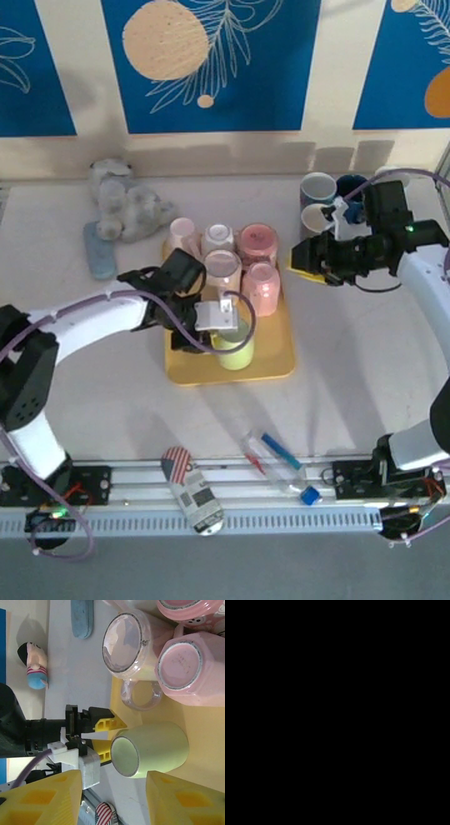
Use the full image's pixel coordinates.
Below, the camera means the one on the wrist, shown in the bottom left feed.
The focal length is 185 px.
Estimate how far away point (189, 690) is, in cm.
17.1
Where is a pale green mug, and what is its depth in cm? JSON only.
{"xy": [154, 747], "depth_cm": 25.0}
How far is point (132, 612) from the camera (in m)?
0.21
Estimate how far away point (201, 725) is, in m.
0.27
